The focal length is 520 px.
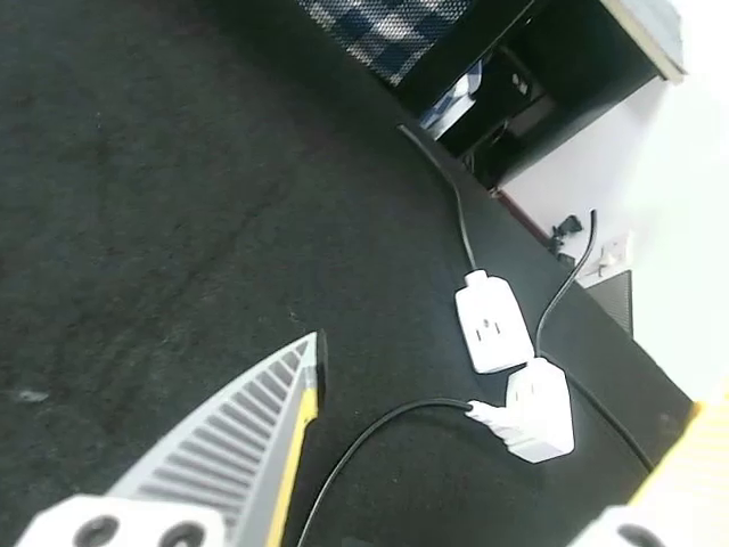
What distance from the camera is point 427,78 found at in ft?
1.546

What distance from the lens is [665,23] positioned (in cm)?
109.8

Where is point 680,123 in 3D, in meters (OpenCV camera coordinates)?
(0.742, -0.324, 1.174)

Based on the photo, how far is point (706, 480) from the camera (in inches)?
3.17

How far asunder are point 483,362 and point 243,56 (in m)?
0.215

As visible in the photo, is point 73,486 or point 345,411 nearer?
point 73,486

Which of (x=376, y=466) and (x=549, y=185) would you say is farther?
(x=549, y=185)

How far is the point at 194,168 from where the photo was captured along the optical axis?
237 mm

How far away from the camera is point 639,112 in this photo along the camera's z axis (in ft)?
4.055

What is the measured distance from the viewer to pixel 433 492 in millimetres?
237

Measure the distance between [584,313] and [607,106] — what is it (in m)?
1.079

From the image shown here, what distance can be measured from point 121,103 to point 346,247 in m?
0.124

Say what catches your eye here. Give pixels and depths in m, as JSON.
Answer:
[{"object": "white wall", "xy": [694, 228], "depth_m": 1.098}]

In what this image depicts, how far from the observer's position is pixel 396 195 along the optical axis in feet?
1.037

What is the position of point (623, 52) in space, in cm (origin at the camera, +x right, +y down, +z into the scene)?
(58.8, -46.4, 112.7)

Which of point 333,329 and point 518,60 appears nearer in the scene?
point 333,329

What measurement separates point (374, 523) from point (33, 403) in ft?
0.442

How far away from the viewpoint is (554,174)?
146.5cm
